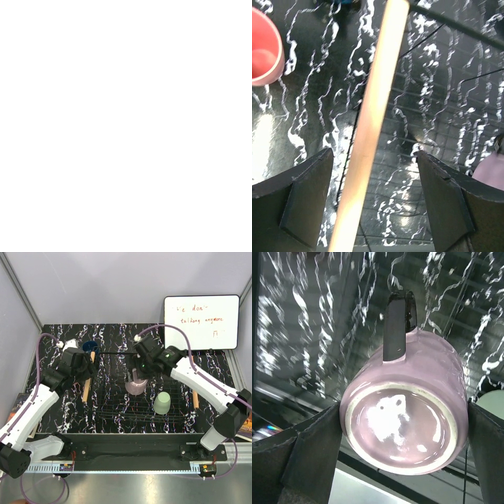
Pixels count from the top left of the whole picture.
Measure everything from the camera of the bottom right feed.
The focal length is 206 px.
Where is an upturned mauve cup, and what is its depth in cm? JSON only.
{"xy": [411, 436], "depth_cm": 12.4}
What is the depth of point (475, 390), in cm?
33.6
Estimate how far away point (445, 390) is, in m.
0.113
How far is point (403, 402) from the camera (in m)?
0.115
